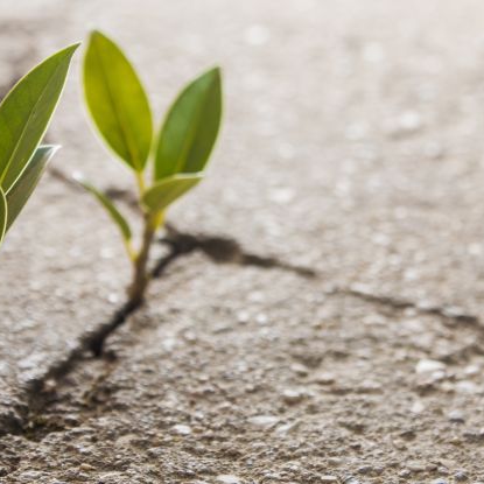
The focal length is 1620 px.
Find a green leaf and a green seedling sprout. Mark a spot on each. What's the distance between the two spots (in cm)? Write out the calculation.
Green leaf: pixel (23, 119), depth ≈ 45.7 cm
Green seedling sprout: pixel (144, 145), depth ≈ 55.0 cm
Offset in the image plane ≈ 2.8 cm
Depth offset = 55.0 - 45.7 = 9.3 cm
Distance = √(offset in the image plane² + depth offset²) = √(2.8² + 9.3²) = 9.7 cm
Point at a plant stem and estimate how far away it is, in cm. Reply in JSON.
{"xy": [142, 261], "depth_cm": 57.6}
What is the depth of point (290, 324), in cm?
57.8
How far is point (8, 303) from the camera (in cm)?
57.8
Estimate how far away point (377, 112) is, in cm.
75.1
